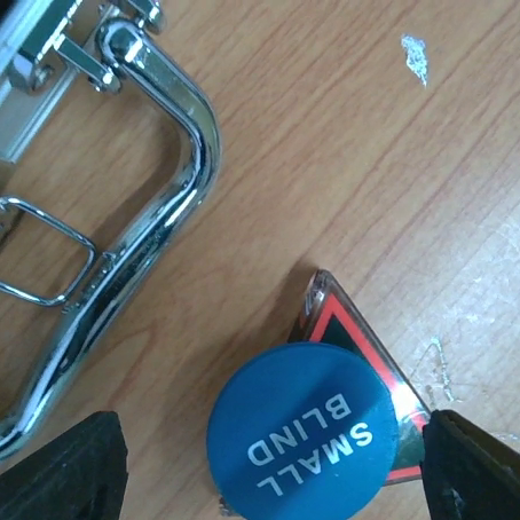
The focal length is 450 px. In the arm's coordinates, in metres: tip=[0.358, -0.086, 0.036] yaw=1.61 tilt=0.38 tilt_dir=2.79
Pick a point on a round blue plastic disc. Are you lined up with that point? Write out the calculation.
Round blue plastic disc: at (301, 434)
Going straight down, the gripper lands at: (265, 417)
Error right in the image ≈ 0.009 m
Error up in the image ≈ -0.004 m
Image right, in the arm's axes = (cos(yaw), sin(yaw)) = (cos(1.61), sin(1.61)) = (-0.039, 0.999)
Image up, in the arm's axes = (-sin(yaw), cos(yaw)) = (-0.999, -0.039)
Move = error right * image right + error up * image up = 0.009 * (-0.039, 0.999) + (-0.004) * (-0.999, -0.039) = (0.004, 0.009) m
Goal = tip + move = (0.358, -0.086) + (0.004, 0.009) = (0.362, -0.077) m
Length of the move = sqrt(0.004^2 + 0.009^2) = 0.010 m
Lined up (within 0.02 m)? 0.010 < 0.02, so yes
